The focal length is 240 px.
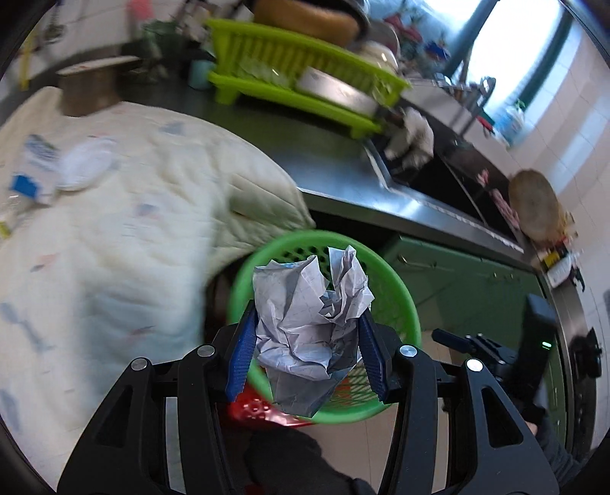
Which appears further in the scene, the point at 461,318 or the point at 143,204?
the point at 461,318

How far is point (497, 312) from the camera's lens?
3.015 feet

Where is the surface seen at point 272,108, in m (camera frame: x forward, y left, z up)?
(0.436, 0.075, 0.293)

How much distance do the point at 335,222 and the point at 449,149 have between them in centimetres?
65.9

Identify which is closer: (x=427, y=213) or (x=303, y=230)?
(x=303, y=230)

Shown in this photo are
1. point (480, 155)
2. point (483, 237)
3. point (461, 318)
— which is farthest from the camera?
point (461, 318)

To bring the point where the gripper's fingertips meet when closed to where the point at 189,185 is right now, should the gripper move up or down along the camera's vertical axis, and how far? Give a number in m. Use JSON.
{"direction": "up", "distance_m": 0.099}

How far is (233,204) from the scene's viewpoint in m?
0.298

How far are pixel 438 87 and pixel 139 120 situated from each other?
89.4 cm

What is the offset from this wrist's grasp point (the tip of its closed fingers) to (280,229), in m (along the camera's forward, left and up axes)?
(0.238, 0.042, 0.062)

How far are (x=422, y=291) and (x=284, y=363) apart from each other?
63.3 centimetres

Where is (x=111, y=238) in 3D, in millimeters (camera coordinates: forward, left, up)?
(155, 174, 6)

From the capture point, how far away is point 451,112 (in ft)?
2.200

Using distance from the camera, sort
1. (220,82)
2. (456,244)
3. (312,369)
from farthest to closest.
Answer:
(456,244), (220,82), (312,369)

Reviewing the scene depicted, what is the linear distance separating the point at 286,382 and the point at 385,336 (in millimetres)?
66

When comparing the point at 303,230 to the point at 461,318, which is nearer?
the point at 303,230

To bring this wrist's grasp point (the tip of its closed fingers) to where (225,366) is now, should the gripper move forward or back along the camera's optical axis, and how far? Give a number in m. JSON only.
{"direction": "back", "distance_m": 0.061}

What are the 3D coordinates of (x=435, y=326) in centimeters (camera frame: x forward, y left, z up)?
(102.3, -65.6, -40.9)

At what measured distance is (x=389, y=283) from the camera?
14.13 inches

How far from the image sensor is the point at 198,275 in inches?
7.82

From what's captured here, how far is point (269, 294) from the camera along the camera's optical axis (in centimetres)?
11.4

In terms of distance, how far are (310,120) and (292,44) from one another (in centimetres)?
19.1

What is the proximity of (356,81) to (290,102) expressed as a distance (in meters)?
0.136

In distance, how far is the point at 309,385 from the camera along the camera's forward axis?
0.111 m

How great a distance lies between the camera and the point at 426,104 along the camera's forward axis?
2.162 ft

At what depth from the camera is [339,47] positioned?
0.327 meters

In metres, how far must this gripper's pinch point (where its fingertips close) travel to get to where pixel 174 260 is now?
0.122
